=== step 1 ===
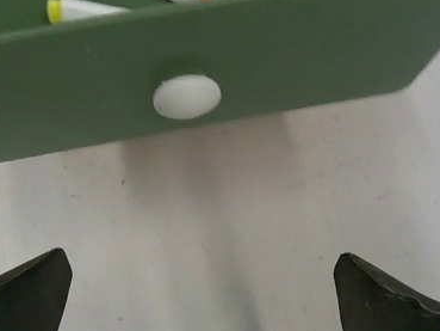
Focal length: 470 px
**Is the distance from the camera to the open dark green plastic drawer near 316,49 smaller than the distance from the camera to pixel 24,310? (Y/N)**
N

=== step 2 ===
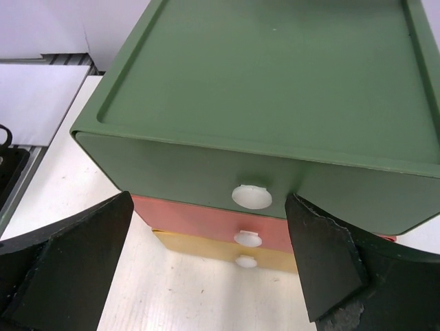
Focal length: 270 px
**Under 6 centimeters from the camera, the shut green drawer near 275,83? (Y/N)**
N

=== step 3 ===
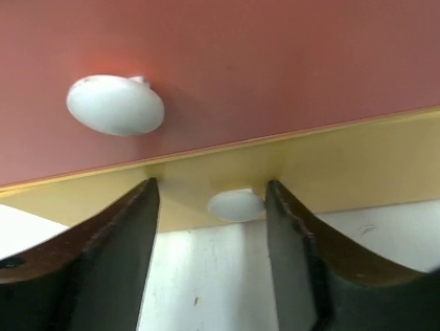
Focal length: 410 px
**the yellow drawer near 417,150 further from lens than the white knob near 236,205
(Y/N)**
N

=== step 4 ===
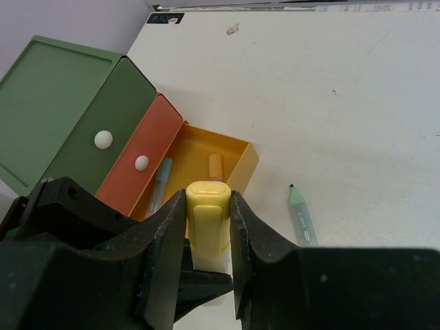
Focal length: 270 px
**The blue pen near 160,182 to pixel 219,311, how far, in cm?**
About 22.1 centimeters.

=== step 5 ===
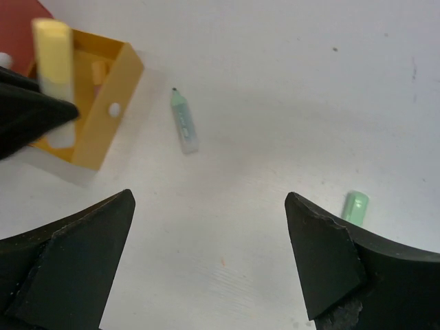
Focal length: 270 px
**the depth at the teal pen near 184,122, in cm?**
Estimated at 39.1 centimeters.

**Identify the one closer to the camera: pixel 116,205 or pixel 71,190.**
Pixel 116,205 is closer.

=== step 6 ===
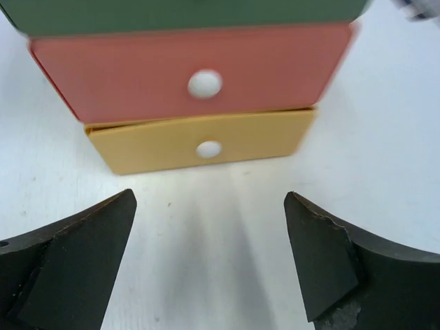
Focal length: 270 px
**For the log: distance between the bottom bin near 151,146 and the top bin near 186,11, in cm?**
About 12.2 centimeters, straight-line.

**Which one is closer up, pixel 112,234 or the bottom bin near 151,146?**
Pixel 112,234 is closer.

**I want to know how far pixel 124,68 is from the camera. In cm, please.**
I'd say 15.6 centimeters.

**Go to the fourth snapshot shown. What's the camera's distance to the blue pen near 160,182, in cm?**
46.1 centimeters or so.

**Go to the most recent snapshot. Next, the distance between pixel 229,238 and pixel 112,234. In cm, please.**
About 14.1 centimeters, straight-line.

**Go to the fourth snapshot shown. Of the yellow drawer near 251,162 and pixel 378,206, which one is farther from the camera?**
Probably the yellow drawer near 251,162.

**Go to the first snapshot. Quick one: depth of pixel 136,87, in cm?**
Depth: 15.1 centimeters.

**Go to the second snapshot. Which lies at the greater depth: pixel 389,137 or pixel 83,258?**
Pixel 389,137, I'd say.

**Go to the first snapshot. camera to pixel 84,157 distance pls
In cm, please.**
The depth is 33.9 centimeters.

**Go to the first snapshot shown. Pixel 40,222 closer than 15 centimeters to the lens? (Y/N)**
N

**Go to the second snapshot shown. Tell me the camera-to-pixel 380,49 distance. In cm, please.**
About 15.2 centimeters from the camera.

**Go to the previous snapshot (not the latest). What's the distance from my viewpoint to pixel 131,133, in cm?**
It's roughly 41.4 centimeters from the lens.

